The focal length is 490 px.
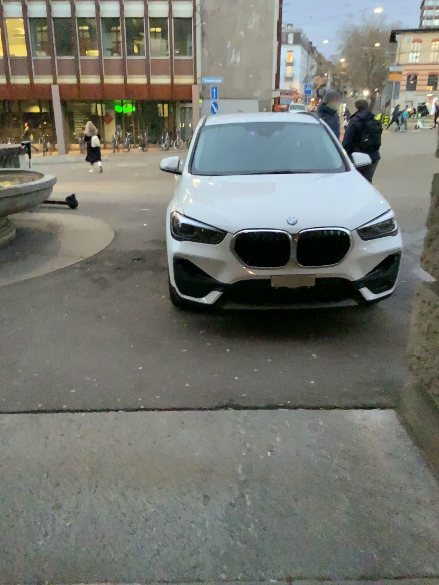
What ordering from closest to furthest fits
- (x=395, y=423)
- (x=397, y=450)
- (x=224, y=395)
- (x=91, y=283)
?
(x=397, y=450) < (x=395, y=423) < (x=224, y=395) < (x=91, y=283)

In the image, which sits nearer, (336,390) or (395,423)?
(395,423)

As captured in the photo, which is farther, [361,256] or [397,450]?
[361,256]

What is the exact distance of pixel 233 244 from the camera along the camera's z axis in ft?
11.4

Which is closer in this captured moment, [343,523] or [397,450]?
[343,523]

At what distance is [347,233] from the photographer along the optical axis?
3389 millimetres

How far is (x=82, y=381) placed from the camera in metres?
2.90

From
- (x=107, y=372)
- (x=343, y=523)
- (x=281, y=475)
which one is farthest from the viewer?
(x=107, y=372)

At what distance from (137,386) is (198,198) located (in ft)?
5.08

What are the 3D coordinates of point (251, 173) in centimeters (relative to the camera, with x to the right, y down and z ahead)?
(29, -100, 434)

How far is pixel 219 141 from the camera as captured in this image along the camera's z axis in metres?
4.72

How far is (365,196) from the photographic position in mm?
3695

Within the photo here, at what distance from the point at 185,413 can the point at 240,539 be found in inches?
34.9

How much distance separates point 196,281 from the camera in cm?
355

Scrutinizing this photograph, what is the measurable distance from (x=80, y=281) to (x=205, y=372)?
2209mm

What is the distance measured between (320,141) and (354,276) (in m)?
1.92

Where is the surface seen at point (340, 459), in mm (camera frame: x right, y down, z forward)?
(554, 786, 2209)

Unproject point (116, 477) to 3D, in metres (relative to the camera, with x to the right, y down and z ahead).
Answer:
(-0.44, 0.82, 2.10)

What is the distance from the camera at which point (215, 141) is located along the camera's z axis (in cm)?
473

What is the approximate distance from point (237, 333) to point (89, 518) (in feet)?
6.20

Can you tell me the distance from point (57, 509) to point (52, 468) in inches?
10.7

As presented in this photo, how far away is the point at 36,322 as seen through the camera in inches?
149

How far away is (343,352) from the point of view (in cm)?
328
